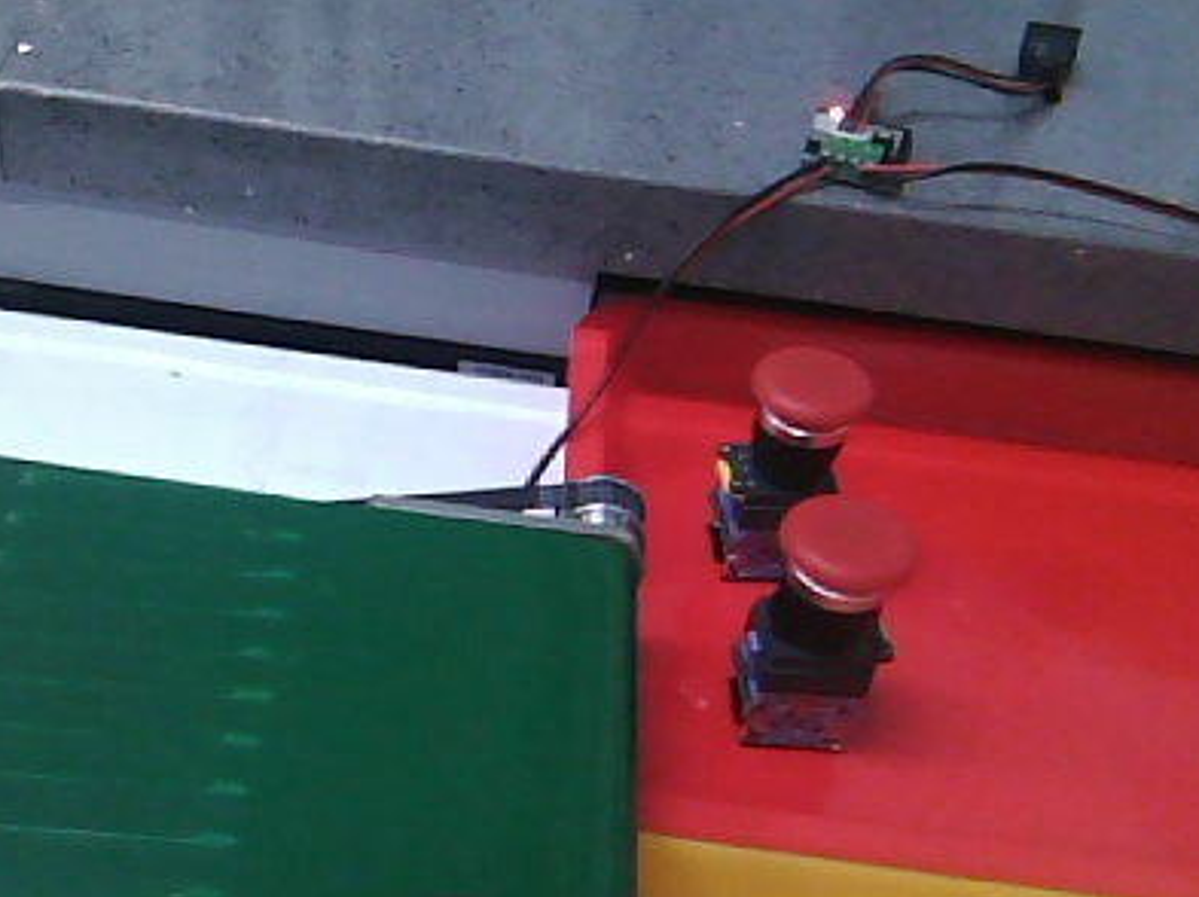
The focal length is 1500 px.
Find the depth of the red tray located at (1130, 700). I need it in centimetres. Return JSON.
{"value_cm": 48.8}

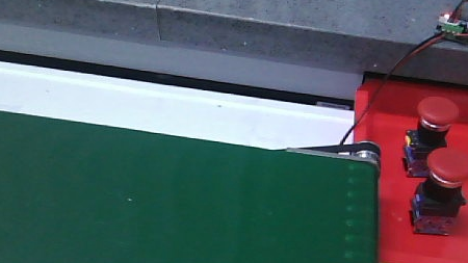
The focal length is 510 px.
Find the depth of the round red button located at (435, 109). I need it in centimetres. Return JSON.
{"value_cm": 46.6}

